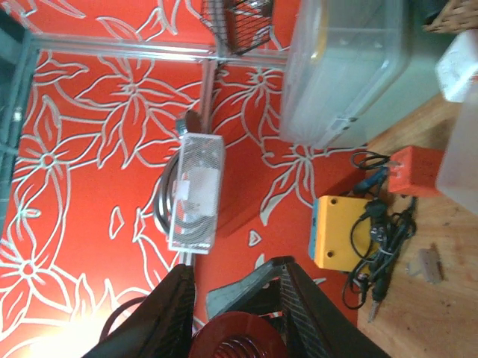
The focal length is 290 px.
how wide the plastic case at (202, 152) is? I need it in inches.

3.6

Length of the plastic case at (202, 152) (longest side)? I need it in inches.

9.7

